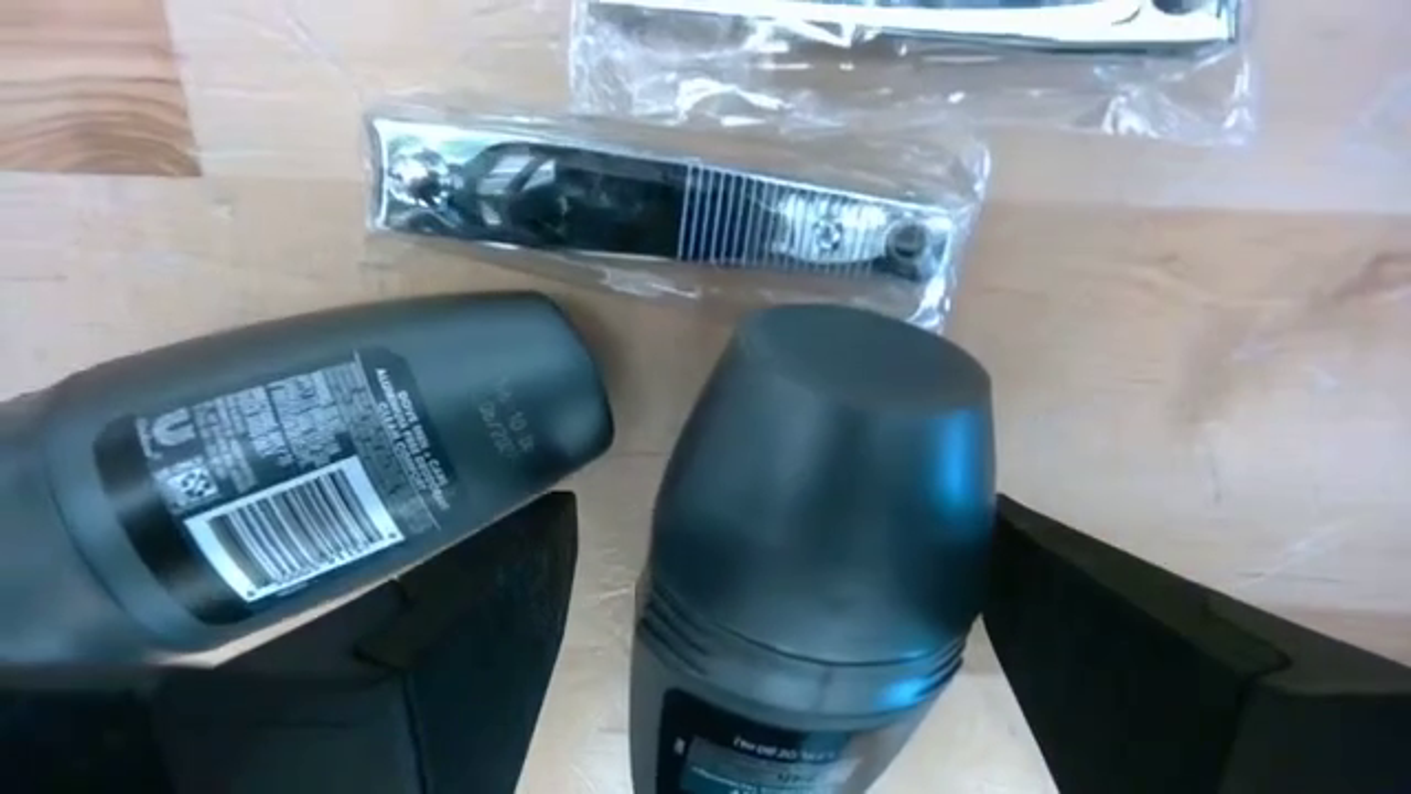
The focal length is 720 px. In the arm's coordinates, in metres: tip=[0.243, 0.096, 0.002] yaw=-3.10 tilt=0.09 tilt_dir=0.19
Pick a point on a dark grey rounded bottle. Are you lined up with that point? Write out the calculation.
Dark grey rounded bottle: pixel (810, 587)
Where the gripper would land: (774, 521)
Gap right in the image ≈ 0.004 m
Gap up in the image ≈ 0.007 m, ignoring height (the point only appears below the landing spot because of the viewpoint)
Image right, in the arm's axes = (cos(yaw), sin(yaw)) = (cos(-3.10), sin(-3.10)) = (-0.999, -0.042)
Image up, in the arm's axes = (-sin(yaw), cos(yaw)) = (0.042, -0.999)
Move = gap right × image right + gap up × image up = 0.004 × (-0.999, -0.042) + 0.007 × (0.042, -0.999) = (-0.004, -0.007) m
Goal = tip + move = (0.243, 0.096) + (-0.004, -0.007) = (0.239, 0.089) m
Length of the move = √((-0.004)² + (-0.007)²) = 0.008 m
Lined up (within 0.02 m)? 0.008 < 0.02, so yes
